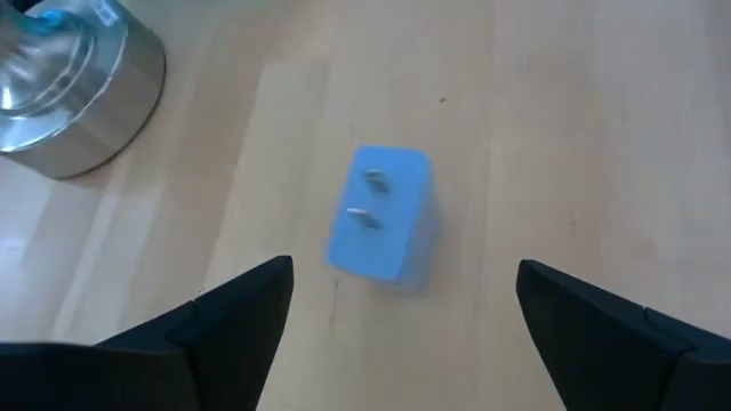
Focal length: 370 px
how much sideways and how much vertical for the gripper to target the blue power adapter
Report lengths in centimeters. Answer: Left: 0.5cm, up: 1.2cm
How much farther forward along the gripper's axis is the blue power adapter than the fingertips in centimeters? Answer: 1.8cm
